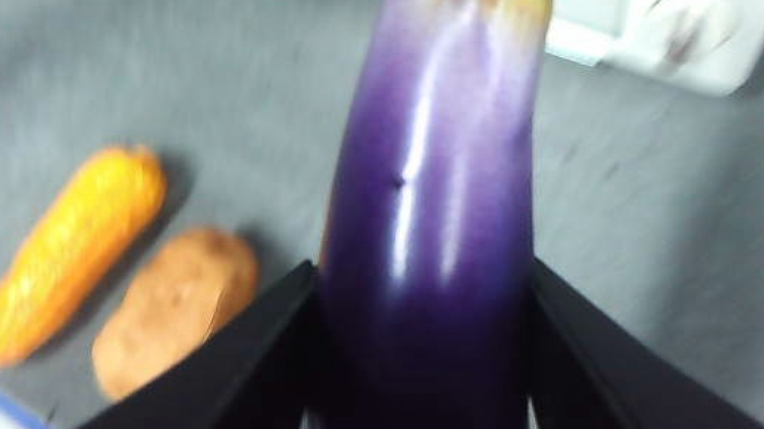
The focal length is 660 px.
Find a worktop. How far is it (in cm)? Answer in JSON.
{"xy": [697, 256], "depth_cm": 34.4}
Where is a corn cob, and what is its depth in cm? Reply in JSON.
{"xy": [69, 253], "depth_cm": 36.5}
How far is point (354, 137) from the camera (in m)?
0.101
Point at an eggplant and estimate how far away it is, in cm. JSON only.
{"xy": [441, 212], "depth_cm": 9.2}
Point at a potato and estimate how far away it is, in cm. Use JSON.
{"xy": [175, 309], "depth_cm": 32.5}
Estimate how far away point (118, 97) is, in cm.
45.6
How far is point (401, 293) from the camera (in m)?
0.090
